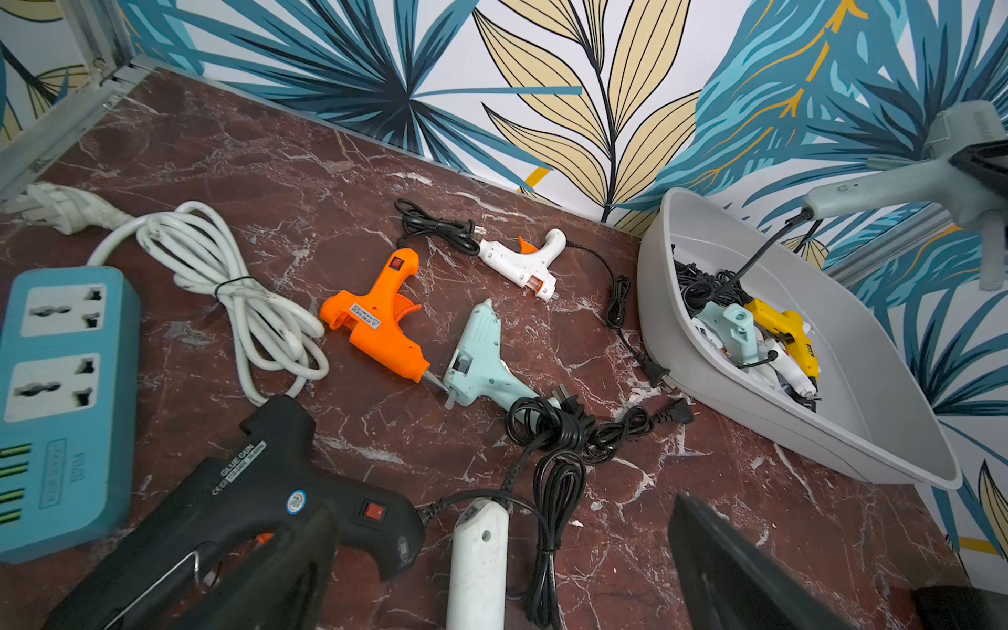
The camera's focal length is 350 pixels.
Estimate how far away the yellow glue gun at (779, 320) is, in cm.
52.3
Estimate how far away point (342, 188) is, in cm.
40.2
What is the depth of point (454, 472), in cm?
29.5
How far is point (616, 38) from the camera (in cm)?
41.7
